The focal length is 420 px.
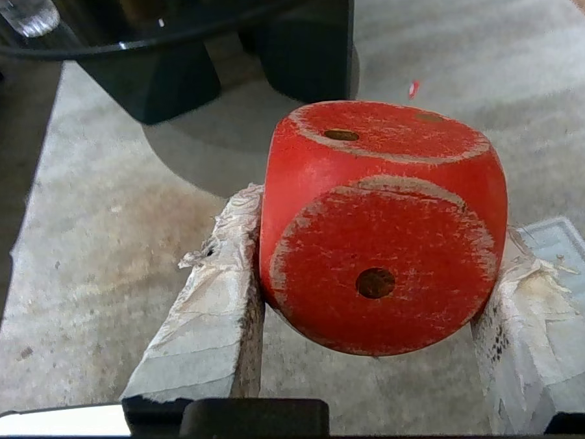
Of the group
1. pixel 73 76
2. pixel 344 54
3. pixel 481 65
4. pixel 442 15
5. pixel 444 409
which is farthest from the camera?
pixel 73 76

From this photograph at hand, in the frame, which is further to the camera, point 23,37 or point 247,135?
point 247,135

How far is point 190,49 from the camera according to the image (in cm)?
101.8

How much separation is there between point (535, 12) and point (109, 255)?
1.272m

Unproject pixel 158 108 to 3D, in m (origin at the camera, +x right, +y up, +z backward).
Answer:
(-0.344, 0.286, -1.108)

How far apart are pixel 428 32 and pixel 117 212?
0.951 metres

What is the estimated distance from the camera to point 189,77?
107.1 centimetres

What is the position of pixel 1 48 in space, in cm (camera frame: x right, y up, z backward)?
(-40.8, 24.1, -62.0)

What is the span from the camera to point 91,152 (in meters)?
1.148

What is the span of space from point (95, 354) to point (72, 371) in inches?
1.92

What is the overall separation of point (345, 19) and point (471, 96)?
0.393 m

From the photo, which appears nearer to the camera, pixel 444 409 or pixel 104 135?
pixel 444 409

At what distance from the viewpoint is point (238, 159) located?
1.018m

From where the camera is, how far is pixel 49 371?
817 millimetres

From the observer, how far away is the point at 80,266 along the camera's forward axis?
942mm

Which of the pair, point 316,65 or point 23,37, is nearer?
point 23,37

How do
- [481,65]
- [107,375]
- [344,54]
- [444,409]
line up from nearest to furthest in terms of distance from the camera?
1. [444,409]
2. [107,375]
3. [344,54]
4. [481,65]

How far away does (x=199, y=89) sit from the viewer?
1110mm

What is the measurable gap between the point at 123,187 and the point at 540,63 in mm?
1078

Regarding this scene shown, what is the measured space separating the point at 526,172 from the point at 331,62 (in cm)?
47.4

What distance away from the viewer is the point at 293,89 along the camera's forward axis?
1.056 metres

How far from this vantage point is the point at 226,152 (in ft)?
3.416

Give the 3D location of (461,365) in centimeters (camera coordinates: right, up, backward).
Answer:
(27.6, -23.8, -65.3)
